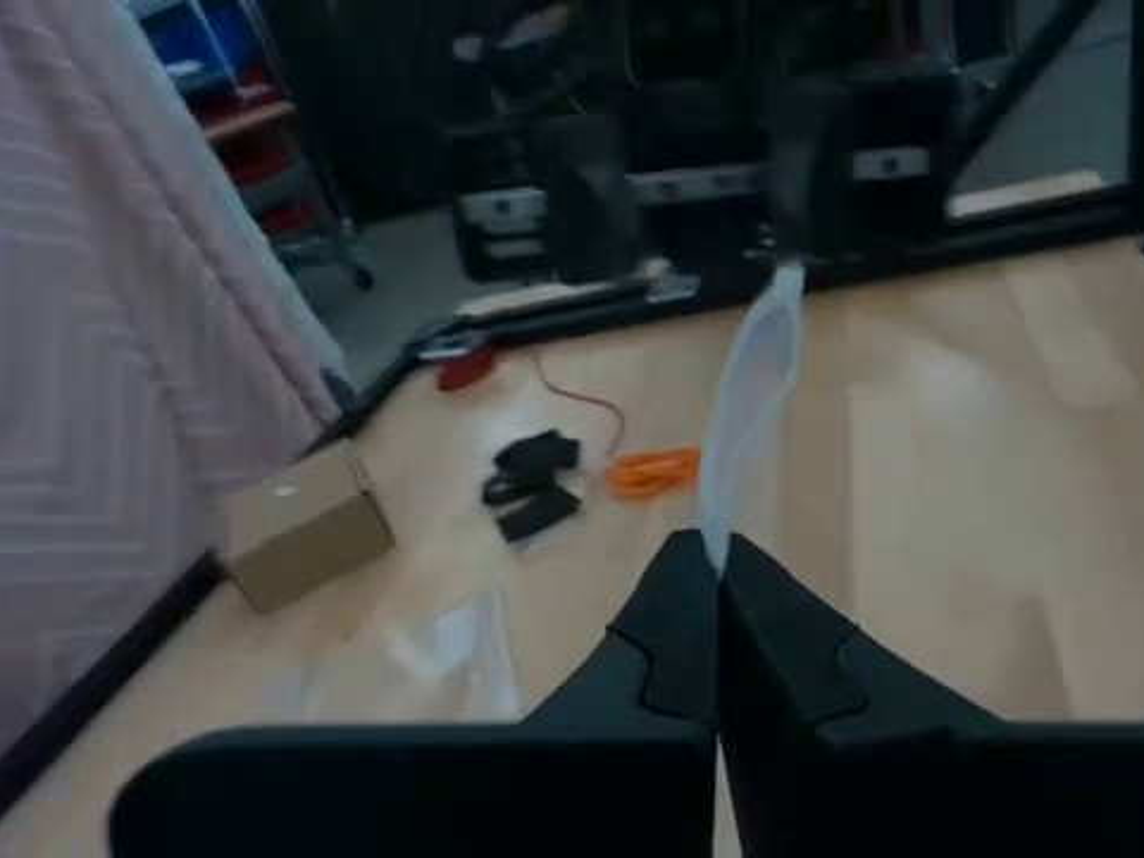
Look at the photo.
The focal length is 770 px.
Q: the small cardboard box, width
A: approximately 10.3 cm
